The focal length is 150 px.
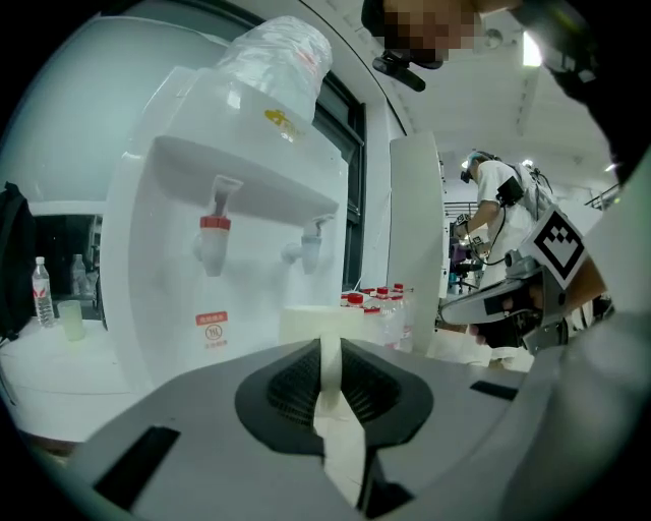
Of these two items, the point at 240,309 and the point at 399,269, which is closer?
the point at 240,309

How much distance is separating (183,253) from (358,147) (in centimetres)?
180.2

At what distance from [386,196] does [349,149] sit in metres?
0.68

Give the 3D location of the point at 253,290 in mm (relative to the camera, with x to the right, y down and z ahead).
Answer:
(-89, 36, 177)

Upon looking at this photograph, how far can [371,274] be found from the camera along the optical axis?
1.32 meters

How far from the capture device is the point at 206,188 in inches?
4.84

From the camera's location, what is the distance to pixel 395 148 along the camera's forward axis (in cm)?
119.1

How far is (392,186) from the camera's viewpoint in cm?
122.3

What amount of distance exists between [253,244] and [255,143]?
0.371ft

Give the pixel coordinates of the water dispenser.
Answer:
(168, 275)

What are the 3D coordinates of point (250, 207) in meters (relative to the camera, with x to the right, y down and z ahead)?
(-0.091, -0.065, 0.168)

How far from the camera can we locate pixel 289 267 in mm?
218

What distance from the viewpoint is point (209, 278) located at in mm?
137

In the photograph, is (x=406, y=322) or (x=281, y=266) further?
(x=406, y=322)

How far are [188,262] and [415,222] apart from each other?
1.32 meters

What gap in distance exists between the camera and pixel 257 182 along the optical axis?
152mm

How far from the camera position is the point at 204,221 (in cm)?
9.6

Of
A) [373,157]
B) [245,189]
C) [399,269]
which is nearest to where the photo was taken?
[245,189]
